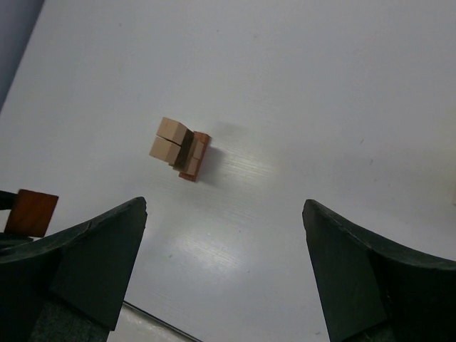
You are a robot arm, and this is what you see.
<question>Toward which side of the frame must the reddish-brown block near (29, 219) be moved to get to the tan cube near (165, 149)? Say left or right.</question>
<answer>Right</answer>
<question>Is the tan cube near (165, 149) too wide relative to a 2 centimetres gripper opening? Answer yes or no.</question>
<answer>Yes</answer>
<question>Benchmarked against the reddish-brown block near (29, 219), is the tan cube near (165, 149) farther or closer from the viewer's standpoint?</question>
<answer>Farther</answer>
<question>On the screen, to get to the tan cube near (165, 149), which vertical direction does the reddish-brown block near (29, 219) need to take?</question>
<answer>Up</answer>
